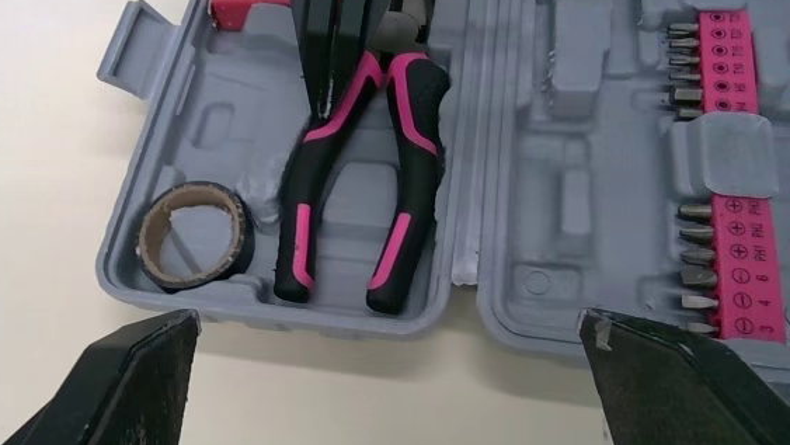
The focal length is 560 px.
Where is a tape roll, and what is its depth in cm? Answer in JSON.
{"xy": [195, 194], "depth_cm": 20.1}
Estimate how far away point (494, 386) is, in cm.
17.5
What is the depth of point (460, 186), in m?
0.18
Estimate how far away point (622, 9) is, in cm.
21.2
